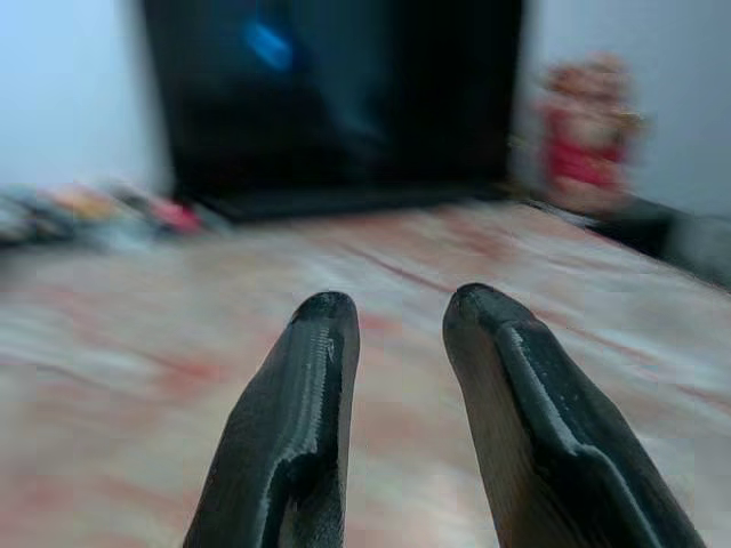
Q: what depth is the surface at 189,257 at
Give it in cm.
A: I'd estimate 76.6 centimetres.
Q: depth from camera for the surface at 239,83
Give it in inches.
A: The camera is 37.6 inches from the surface at 239,83.
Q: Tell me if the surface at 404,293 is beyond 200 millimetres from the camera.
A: yes
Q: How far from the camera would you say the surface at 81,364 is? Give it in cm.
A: It's roughly 39.5 centimetres from the lens.
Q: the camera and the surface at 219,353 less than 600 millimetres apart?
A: yes
